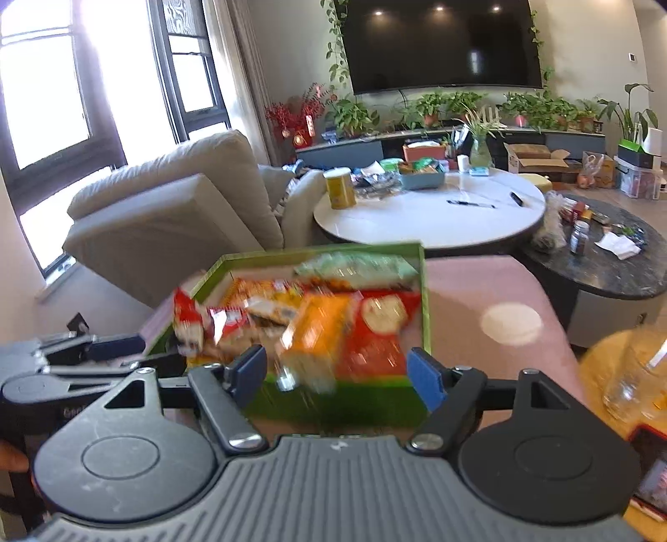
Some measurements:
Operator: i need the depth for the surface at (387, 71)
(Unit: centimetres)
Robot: The camera sees the surface at (387, 71) at a depth of 203.3 centimetres.
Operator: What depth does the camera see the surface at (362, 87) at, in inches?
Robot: In camera coordinates, the surface at (362, 87) has a depth of 84.4 inches.
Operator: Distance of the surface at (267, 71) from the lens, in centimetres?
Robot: The surface at (267, 71) sits 215.4 centimetres from the camera.
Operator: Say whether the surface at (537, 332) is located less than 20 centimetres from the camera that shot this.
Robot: No.
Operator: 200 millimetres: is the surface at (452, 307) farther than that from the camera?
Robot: Yes.
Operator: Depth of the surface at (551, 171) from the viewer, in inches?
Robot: Measured from the camera, the surface at (551, 171) is 68.6 inches away.
